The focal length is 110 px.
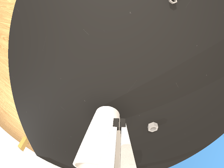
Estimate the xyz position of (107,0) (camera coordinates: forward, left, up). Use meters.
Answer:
(0.104, 0.007, 0.104)

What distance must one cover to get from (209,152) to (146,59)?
0.527m

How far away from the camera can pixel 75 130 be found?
0.783 ft

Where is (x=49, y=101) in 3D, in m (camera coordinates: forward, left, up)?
(0.200, 0.136, -0.035)

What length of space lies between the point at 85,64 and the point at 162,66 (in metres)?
0.111

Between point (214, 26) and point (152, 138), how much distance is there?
26.6 centimetres

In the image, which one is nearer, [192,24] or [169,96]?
[192,24]

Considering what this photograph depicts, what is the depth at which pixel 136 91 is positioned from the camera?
0.164 metres

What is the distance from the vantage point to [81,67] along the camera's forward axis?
0.505ft

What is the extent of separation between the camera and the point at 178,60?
0.130 meters

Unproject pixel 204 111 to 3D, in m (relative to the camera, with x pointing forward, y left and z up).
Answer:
(0.168, -0.205, -0.058)

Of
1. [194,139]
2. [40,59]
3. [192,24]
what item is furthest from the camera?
[194,139]

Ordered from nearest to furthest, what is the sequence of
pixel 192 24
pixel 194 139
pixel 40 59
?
pixel 192 24 < pixel 40 59 < pixel 194 139

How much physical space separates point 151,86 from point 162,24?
0.302ft

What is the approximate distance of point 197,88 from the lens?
145 millimetres

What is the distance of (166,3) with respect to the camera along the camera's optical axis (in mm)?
95

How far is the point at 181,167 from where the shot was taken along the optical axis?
0.346 meters

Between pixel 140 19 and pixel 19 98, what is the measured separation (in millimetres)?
327

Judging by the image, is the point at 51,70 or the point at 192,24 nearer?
the point at 192,24

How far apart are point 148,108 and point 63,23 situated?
7.62 inches

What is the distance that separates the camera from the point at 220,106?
15.5cm

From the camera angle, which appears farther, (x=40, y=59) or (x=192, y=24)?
(x=40, y=59)

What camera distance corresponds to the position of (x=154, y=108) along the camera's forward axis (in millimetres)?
176
